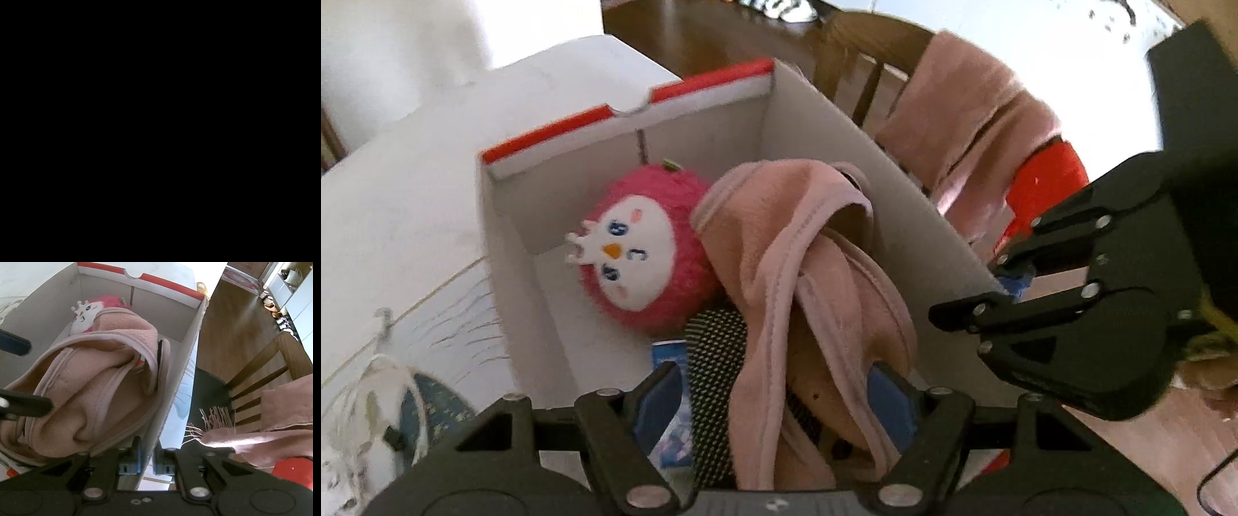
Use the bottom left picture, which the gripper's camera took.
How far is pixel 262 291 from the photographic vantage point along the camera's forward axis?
2.084 m

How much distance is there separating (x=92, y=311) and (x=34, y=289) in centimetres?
29.6

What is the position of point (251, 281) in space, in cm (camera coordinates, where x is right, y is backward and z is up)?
(153.7, -221.3, 174.5)

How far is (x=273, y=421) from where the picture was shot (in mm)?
411

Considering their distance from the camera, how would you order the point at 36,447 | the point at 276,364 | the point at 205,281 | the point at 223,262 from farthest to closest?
1. the point at 276,364
2. the point at 205,281
3. the point at 223,262
4. the point at 36,447

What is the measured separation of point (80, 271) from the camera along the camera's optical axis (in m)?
0.230

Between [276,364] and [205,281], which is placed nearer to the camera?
[205,281]

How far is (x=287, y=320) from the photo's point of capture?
176.4 cm

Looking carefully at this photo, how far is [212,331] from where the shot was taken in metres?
1.433

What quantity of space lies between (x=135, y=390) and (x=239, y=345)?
1.524 metres

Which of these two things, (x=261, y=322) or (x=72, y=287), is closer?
(x=72, y=287)

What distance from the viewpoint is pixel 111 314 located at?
154mm

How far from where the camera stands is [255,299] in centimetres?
197.3

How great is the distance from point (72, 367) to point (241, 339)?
166.0 cm

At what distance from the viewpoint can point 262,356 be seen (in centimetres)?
51.5

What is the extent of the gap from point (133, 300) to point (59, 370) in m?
0.190

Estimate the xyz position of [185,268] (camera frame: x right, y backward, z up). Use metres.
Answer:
(0.093, -0.452, 0.368)

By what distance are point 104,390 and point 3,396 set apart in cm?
8.1

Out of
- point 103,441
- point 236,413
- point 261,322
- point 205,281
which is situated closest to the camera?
point 103,441

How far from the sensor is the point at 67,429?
13.4 cm

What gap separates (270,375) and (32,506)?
0.620m

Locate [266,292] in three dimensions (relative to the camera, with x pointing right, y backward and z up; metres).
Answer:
(1.618, -1.996, 1.438)
